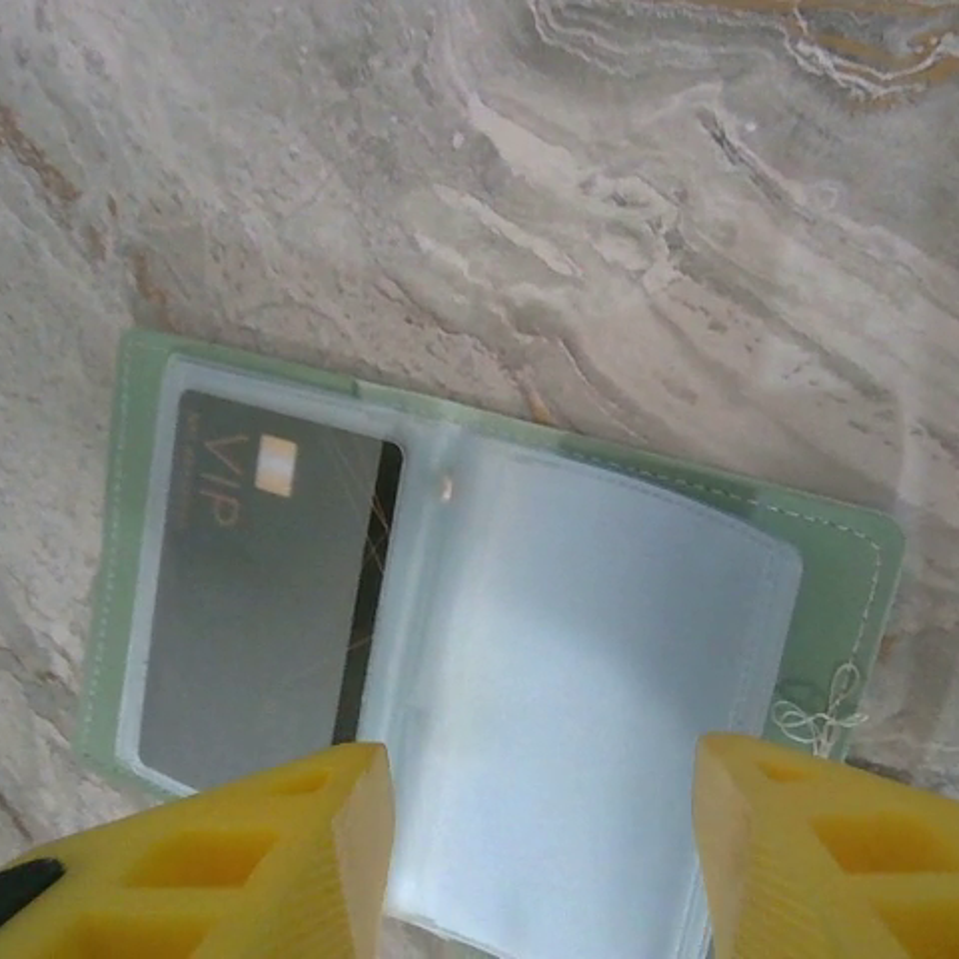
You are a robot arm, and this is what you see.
Query: Gust hitting the black credit card at column 280, row 500 on its centre-facing side: would it move left or right in the photo?
Result: left
Query: After the wrist spins the camera 360 degrees about its viewing axis, where does the black credit card at column 280, row 500 appear, left or right?
Result: left
